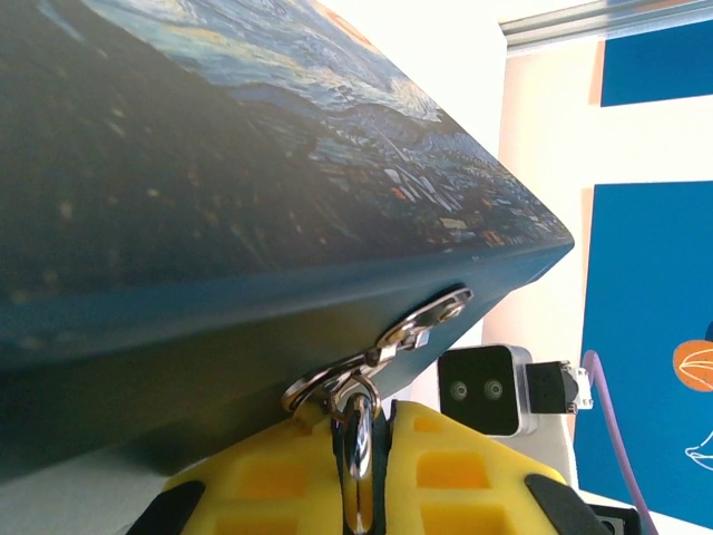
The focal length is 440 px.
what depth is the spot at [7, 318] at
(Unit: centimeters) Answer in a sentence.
Measured from the camera, the spot at [7, 318] is 3.1 cm away.
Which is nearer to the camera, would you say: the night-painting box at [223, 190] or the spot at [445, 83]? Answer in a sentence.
Between the night-painting box at [223, 190] and the spot at [445, 83], the one closer to the camera is the night-painting box at [223, 190].
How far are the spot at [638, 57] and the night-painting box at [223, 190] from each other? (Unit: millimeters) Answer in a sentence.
The spot at [638, 57] and the night-painting box at [223, 190] are 736 mm apart.
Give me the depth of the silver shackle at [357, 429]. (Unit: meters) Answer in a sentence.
In camera coordinates, the silver shackle at [357, 429] has a depth of 0.069 m.
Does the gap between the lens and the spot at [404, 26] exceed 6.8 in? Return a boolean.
true
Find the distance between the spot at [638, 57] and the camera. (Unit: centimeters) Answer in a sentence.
The distance between the lens and the spot at [638, 57] is 59.9 cm.
